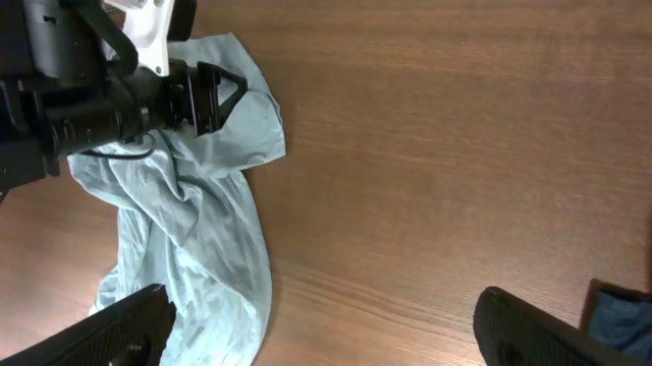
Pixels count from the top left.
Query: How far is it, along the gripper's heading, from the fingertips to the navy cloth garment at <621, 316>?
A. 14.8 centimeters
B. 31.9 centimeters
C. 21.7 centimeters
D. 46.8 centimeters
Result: A. 14.8 centimeters
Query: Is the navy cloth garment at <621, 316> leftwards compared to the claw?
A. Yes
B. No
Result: B. No
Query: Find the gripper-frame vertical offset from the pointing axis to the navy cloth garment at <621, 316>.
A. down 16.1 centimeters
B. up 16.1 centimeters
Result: A. down 16.1 centimeters
